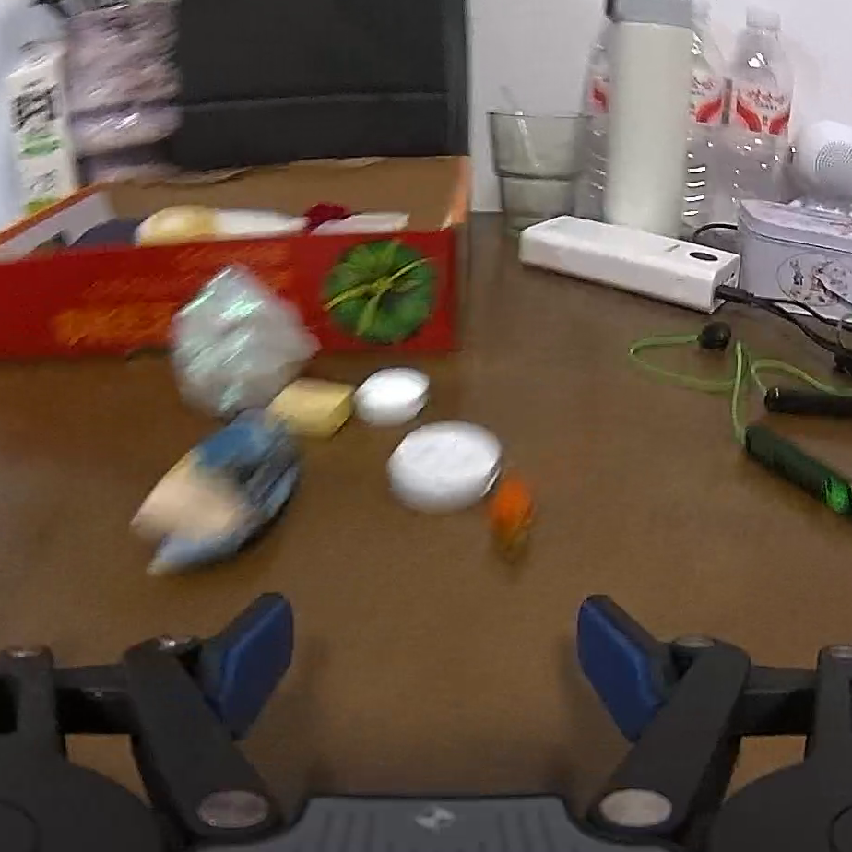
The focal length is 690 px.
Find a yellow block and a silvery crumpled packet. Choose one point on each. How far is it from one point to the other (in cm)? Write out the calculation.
Yellow block: pixel (311, 408), depth ~ 29.9 cm
Silvery crumpled packet: pixel (239, 342), depth ~ 28.8 cm
Difference in the image plane ~ 4.2 cm
Depth difference = 29.9 - 28.8 = 1.1 cm
Straight-line distance = sqrt(difference in the image plane**2 + depth difference**2) = sqrt(4.2**2 + 1.1**2) = 4.3 cm
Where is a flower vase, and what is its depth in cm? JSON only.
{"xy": [124, 75], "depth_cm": 52.2}
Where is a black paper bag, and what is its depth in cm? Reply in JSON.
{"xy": [325, 20], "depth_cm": 48.5}
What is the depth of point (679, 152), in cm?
46.5
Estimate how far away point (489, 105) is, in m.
0.597
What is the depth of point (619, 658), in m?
0.108
